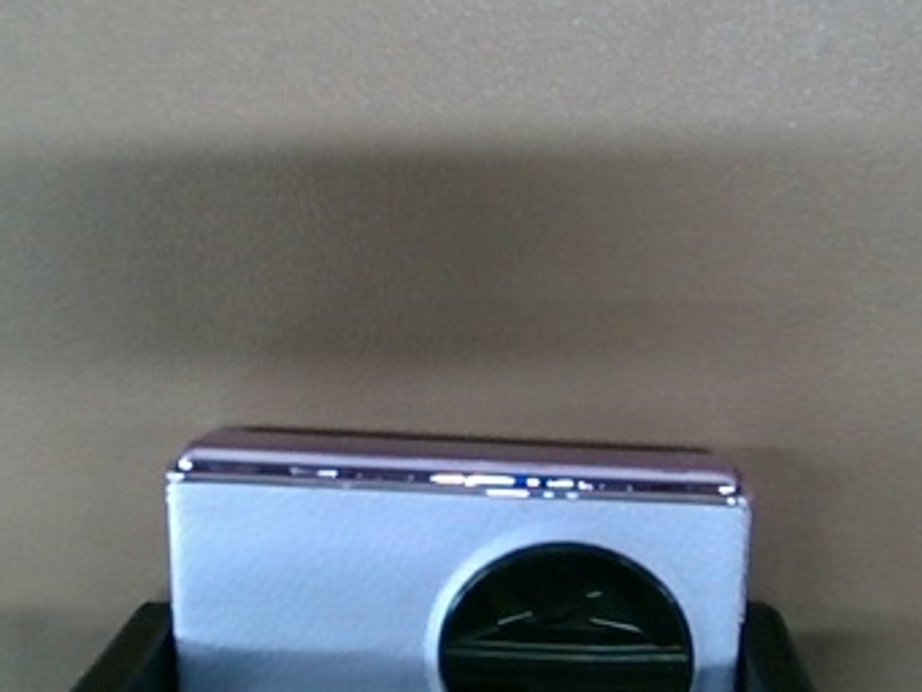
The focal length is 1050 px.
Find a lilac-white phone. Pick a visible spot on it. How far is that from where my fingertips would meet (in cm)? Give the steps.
Where the fingertips would meet: pixel (459, 643), depth ≈ 16.4 cm
Lilac-white phone: pixel (458, 639), depth ≈ 12.6 cm
Forward = object depth - fingertip depth = 12.6 - 16.4 = -3.8 cm
Right of the fingertips ≈ 0.2 cm
Down from the fingertips ≈ -1.5 cm
Total distance = √(forward² + right² + down²) = √((-3.8)² + 0.2² + (-1.5)²) = 4.1 cm
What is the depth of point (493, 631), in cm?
12.5
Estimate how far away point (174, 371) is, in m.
0.143
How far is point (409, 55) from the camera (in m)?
0.134
